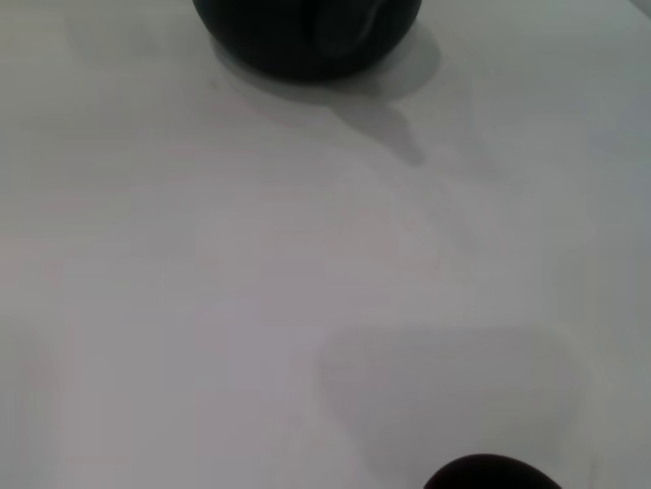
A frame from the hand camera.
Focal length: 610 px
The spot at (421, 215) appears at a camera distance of 29 cm.
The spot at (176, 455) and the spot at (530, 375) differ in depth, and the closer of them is the spot at (176, 455).
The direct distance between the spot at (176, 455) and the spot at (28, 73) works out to 23 cm.
